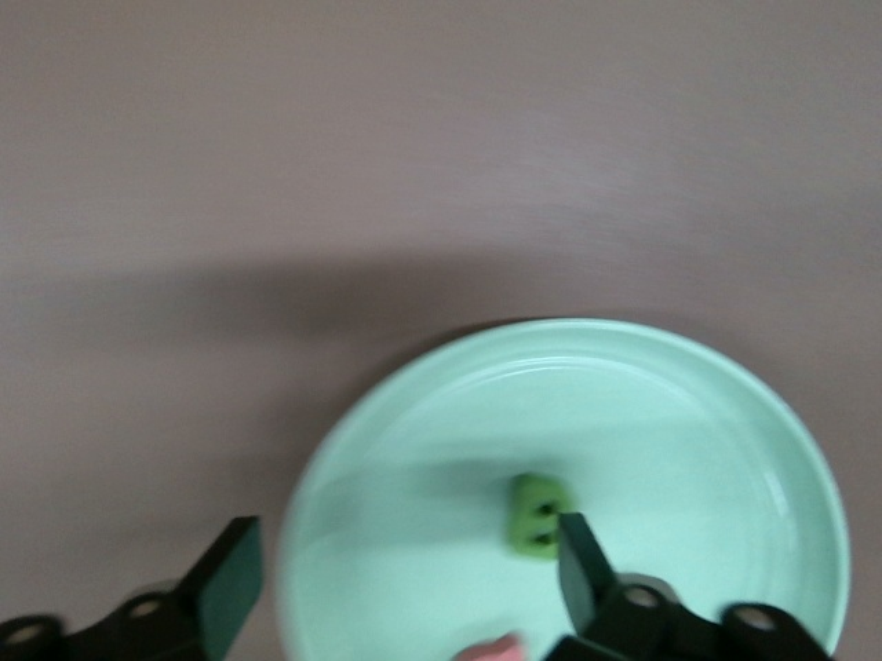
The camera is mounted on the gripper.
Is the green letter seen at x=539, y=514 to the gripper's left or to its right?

right

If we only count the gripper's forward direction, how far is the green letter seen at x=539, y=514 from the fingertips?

35 mm

